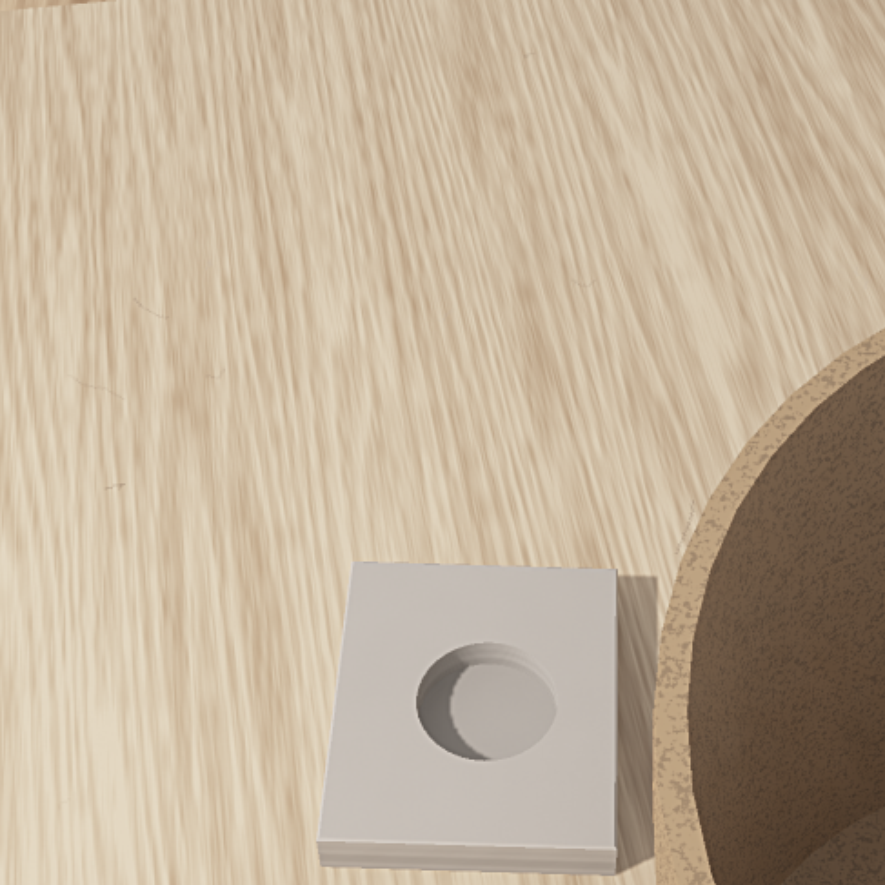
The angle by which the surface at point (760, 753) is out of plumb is 5 degrees.
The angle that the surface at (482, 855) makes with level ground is 89 degrees.
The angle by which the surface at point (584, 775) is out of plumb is 90 degrees.
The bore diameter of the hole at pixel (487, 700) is 1.0 in.
